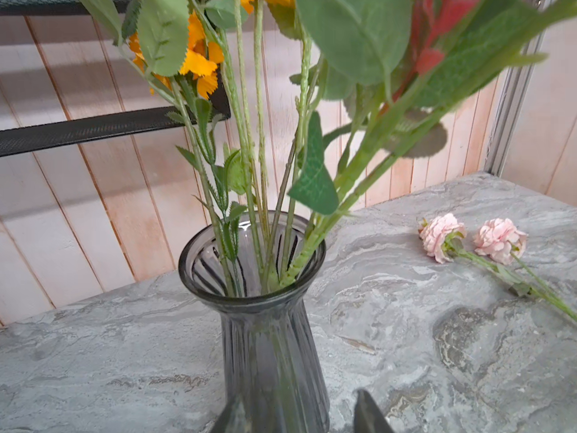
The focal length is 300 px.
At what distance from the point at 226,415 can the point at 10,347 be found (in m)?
0.521

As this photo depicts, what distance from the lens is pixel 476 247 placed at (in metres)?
0.513

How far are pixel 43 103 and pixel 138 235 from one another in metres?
0.201

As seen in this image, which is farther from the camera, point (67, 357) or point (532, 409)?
point (67, 357)

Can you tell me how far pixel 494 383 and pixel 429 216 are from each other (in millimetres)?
344

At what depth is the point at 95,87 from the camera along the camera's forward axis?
41.3 centimetres

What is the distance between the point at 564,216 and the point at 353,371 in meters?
0.542

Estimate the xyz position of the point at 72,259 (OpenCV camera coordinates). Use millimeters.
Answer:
(-328, 62, 468)

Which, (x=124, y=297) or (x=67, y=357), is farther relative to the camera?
(x=124, y=297)

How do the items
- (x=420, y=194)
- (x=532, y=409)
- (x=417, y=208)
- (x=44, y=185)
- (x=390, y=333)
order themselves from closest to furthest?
(x=532, y=409), (x=390, y=333), (x=44, y=185), (x=417, y=208), (x=420, y=194)

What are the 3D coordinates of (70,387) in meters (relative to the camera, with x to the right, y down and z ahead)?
(-0.266, 0.196, 0.367)

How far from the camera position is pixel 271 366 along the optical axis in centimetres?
21.2

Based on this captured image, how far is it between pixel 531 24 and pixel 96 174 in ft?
1.615

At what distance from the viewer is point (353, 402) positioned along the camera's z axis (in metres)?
0.316

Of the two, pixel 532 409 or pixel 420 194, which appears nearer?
pixel 532 409

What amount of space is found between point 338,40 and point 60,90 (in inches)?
17.40

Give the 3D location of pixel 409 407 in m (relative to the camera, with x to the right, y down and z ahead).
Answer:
(0.130, 0.191, 0.307)

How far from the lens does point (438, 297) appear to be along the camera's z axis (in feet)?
1.401

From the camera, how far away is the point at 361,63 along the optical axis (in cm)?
9.1

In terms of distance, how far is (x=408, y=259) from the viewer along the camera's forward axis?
0.503 metres

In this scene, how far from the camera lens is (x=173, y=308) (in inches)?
18.06

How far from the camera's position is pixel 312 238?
0.143 metres

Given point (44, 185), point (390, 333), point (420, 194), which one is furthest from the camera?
point (420, 194)
